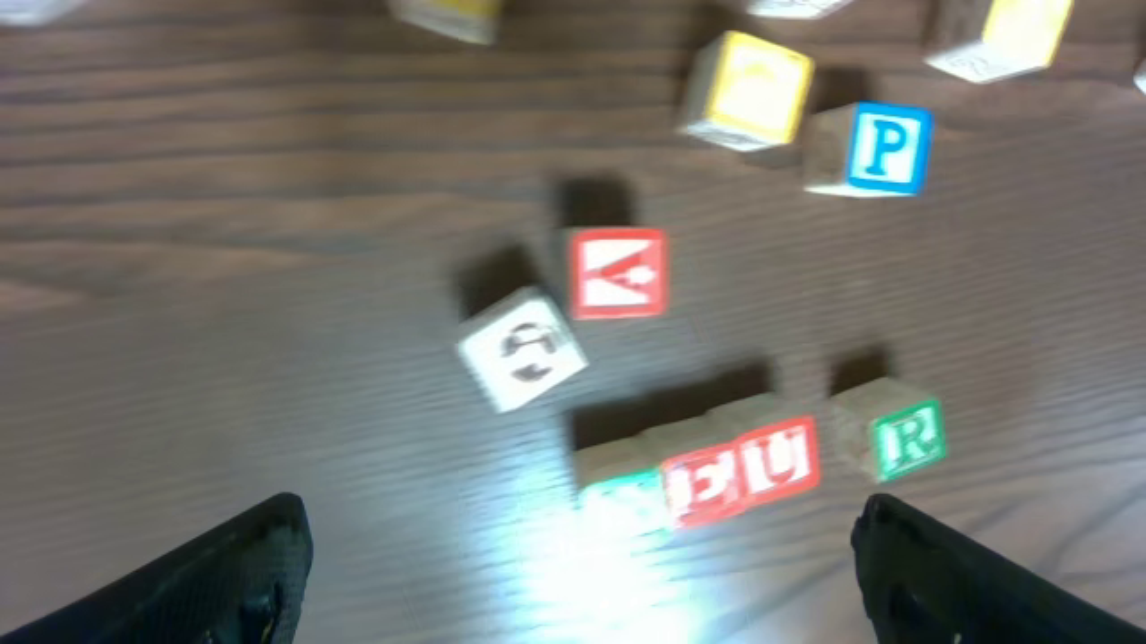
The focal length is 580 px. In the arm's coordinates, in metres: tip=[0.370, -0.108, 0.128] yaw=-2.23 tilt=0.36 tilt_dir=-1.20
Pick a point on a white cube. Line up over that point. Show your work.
White cube: at (520, 349)
Spot straight below the gripper: (515, 375)
Error right in the picture ≈ 0.002 m
Error up in the picture ≈ 0.009 m
Picture right, in the arm's axes = (cos(yaw), sin(yaw)) = (cos(-2.23), sin(-2.23)) = (-0.612, -0.790)
Picture up, in the arm's axes = (-sin(yaw), cos(yaw)) = (0.790, -0.612)
Move = error right × picture right + error up × picture up = 0.002 × (-0.612, -0.790) + 0.009 × (0.790, -0.612) = (0.006, -0.007) m
Goal = tip + move = (0.370, -0.108) + (0.006, -0.007) = (0.376, -0.115) m
Distance to move = √(0.006² + (-0.007)²) = 0.009 m
Lined up to begin with (within 0.02 m)? 0.009 < 0.02, so yes
